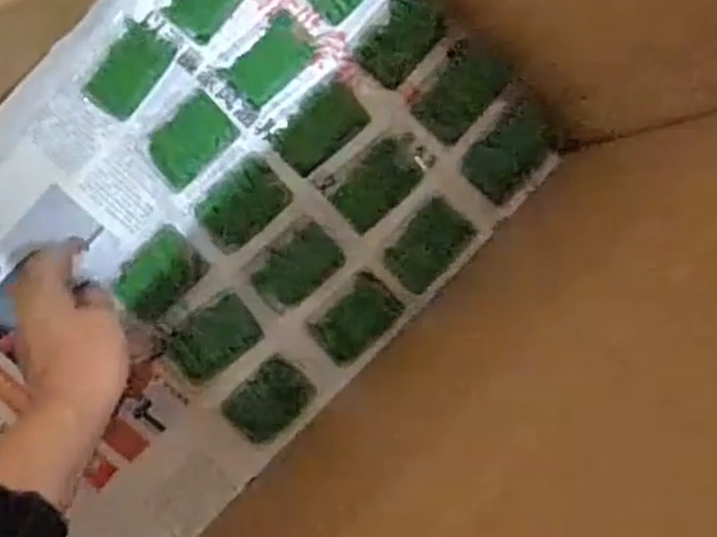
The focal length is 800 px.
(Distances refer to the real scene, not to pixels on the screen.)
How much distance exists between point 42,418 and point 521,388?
14.35 inches

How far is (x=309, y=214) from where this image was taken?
1.877 feet

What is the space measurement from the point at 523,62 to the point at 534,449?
0.286 m

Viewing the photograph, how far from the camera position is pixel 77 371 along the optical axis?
17.13 inches

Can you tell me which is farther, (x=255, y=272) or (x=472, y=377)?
(x=472, y=377)

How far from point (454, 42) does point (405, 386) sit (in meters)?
0.282

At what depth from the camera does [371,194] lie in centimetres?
57.6

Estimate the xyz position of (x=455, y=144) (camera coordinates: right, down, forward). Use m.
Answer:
(0.069, -0.088, 0.575)

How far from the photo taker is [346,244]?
22.62 inches

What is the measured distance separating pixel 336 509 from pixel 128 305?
0.253 meters

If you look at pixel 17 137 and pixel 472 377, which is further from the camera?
pixel 472 377

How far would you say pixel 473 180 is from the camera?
1.903 feet

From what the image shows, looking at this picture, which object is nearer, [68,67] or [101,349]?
[101,349]

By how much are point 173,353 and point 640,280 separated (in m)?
0.332

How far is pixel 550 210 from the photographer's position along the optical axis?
61.0 centimetres

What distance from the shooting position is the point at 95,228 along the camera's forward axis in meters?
0.570

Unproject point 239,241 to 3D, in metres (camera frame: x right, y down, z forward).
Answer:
(-0.086, -0.019, 0.574)

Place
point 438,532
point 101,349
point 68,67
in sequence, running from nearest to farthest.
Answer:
point 101,349, point 68,67, point 438,532

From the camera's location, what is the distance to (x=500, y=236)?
64.4 centimetres

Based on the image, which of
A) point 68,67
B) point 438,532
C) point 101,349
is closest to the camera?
point 101,349

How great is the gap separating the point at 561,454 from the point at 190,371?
0.280 m

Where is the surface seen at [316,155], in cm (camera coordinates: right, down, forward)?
(-3.0, -8.0, 57.0)

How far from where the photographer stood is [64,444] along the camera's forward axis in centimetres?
40.6
